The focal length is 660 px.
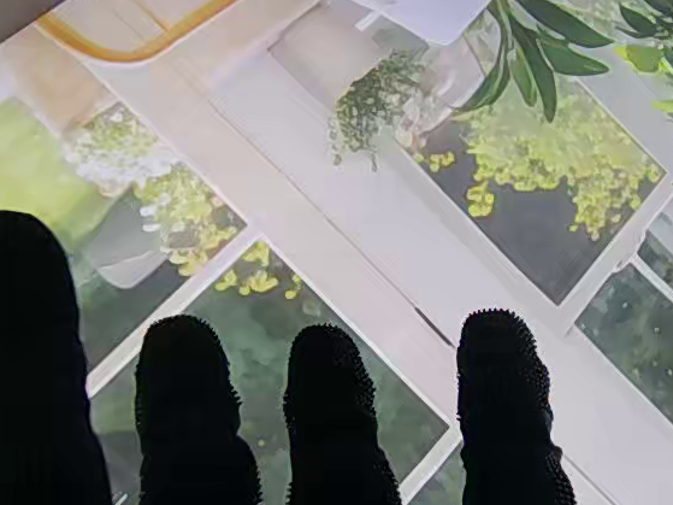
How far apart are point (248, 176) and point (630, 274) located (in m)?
0.323

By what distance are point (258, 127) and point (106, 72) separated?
0.117m

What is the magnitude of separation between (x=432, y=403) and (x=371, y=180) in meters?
0.178

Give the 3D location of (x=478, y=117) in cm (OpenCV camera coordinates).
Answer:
(11.7, -11.0, 55.0)

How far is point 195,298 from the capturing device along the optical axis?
46.9 centimetres

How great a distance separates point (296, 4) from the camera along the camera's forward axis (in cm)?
54.2

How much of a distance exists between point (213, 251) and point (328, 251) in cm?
8.5

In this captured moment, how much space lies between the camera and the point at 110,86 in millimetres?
492

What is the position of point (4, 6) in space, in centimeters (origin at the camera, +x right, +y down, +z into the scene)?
(-22.0, -16.2, 44.5)

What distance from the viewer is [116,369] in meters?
0.449

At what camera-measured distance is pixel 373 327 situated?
1.626ft

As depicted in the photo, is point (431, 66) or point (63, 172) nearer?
point (63, 172)

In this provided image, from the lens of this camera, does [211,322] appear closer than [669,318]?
Yes

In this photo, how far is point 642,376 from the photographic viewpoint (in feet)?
1.745

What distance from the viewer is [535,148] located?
1.823ft

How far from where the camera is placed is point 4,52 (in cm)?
48.2

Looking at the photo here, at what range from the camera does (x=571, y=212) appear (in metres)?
0.549

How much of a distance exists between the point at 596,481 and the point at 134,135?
1.446 ft

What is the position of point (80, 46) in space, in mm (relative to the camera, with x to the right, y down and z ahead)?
(-189, -151, 494)

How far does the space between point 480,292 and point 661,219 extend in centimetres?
18.1
